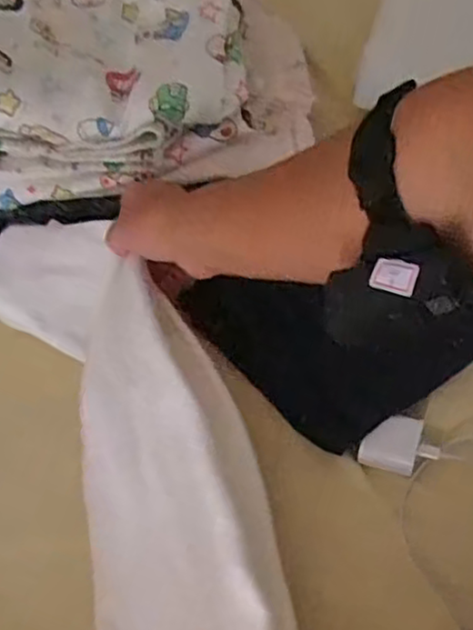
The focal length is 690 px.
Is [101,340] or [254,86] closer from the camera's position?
[101,340]

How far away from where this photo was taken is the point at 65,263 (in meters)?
0.566

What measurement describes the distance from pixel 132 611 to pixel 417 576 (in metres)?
0.206

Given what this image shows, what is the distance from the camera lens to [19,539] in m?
0.509

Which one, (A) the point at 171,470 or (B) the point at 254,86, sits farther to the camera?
(B) the point at 254,86

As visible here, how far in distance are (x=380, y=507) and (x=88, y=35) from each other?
0.456 meters

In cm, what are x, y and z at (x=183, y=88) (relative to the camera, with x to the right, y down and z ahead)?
(-3.9, -16.8, 56.4)

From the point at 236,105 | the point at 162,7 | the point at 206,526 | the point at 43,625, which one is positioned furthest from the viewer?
the point at 162,7

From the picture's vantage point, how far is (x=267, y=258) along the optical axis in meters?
0.421

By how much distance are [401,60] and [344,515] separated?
1.401 feet

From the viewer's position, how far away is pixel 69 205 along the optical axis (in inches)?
24.52

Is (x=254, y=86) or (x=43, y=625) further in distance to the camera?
(x=254, y=86)

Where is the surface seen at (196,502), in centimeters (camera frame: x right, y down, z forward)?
(-2.6, 12.2, 43.7)

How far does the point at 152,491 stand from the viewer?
1.501 feet

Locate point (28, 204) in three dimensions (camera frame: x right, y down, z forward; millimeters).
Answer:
(-171, -88, 612)

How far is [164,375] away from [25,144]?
0.229 m

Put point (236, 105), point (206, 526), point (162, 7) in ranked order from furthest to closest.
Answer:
1. point (162, 7)
2. point (236, 105)
3. point (206, 526)

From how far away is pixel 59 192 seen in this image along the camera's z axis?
1.985 feet

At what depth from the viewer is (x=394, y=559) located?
1.566 ft

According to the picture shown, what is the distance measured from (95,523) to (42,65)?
0.351m

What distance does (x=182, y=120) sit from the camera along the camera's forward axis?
578 millimetres

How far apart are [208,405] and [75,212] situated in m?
0.243

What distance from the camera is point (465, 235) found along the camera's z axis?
0.996ft
